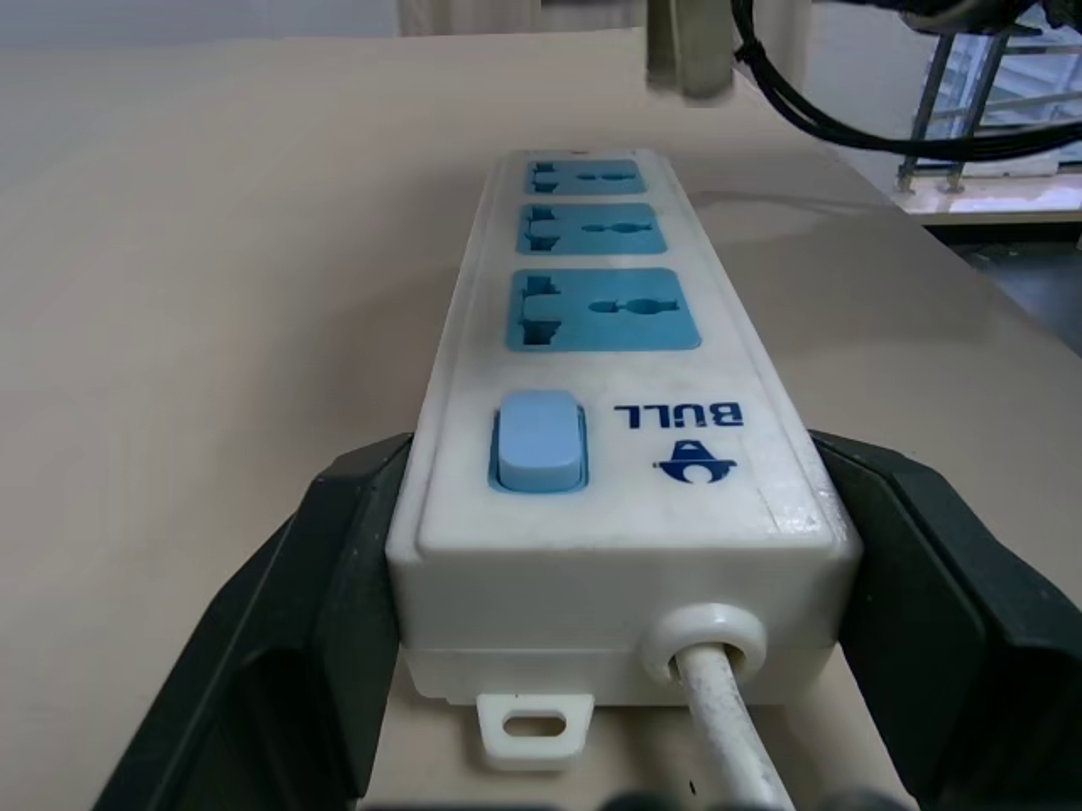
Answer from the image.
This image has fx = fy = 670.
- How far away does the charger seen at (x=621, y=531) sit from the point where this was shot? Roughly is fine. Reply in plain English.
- I'd say 0.08m.
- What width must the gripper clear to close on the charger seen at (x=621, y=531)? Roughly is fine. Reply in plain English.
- Around 0.06m across.
